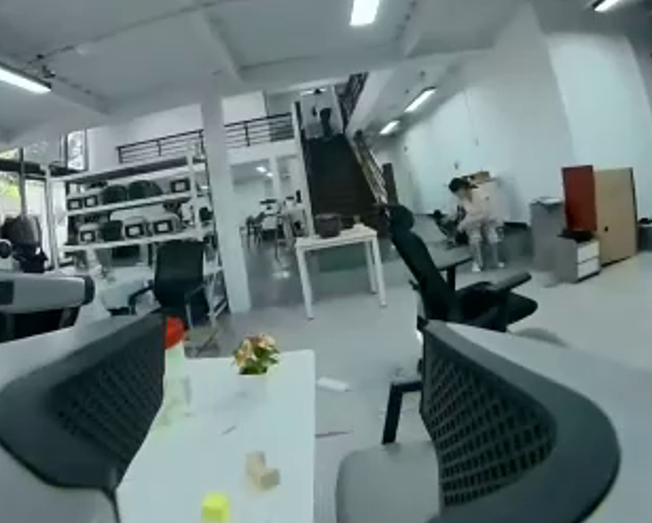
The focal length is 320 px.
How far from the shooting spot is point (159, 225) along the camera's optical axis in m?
3.322

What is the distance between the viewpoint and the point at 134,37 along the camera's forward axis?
6.825 feet

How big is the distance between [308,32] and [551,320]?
340.5 centimetres

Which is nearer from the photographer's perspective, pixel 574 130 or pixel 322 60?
pixel 574 130

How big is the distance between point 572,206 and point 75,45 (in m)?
5.143

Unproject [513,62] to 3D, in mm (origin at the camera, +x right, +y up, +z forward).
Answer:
(2316, 2177, 3045)

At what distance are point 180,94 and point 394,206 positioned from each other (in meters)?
3.269

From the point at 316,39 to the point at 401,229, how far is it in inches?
102.75

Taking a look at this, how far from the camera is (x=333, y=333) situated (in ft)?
9.485

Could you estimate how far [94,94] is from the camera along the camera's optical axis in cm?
298.4

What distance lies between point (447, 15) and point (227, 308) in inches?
166.92

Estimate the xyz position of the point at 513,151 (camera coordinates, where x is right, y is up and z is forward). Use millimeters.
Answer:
(2444, 1272, 3684)

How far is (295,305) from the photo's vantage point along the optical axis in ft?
12.386

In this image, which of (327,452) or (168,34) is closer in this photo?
(327,452)

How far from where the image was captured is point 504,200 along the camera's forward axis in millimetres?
4200

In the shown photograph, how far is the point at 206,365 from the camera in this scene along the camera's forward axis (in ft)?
2.993

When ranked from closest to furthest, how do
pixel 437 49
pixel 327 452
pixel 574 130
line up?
pixel 327 452
pixel 574 130
pixel 437 49

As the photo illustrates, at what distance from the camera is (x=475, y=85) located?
3939 millimetres

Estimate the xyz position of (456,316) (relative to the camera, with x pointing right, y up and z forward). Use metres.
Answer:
(0.643, -0.290, 1.609)

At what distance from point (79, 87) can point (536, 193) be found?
18.628 feet

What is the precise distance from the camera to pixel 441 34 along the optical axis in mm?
3130

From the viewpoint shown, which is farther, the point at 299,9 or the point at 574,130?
the point at 574,130

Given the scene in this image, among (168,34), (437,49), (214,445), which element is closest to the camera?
(214,445)
